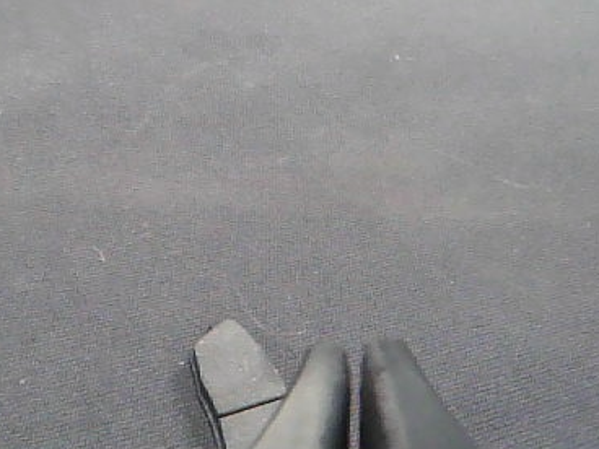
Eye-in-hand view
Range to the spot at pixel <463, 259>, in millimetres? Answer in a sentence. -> The distance between the lens and the spot at pixel <463, 259> is 445 millimeters.
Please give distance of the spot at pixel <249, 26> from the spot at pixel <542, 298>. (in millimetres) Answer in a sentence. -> The 3D distance between the spot at pixel <249, 26> and the spot at pixel <542, 298> comes to 312 millimeters.
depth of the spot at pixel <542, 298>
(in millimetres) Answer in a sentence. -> The spot at pixel <542, 298> has a depth from the camera of 429 millimeters.
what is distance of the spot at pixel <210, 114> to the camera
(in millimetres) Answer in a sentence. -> The depth at the spot at pixel <210, 114> is 522 millimeters.
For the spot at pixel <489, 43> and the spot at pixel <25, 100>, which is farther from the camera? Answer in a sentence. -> Of the spot at pixel <489, 43> and the spot at pixel <25, 100>, the one sitting further away is the spot at pixel <489, 43>.
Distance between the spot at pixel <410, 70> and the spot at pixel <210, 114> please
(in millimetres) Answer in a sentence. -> The Euclidean distance from the spot at pixel <410, 70> to the spot at pixel <210, 114> measures 158 millimeters.
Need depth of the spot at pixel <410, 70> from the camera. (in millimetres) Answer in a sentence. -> From the viewpoint of this photo, the spot at pixel <410, 70> is 585 millimeters away.
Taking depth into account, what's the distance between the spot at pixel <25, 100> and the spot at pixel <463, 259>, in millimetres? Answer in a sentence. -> Measured point to point, the spot at pixel <25, 100> and the spot at pixel <463, 259> are 288 millimeters apart.
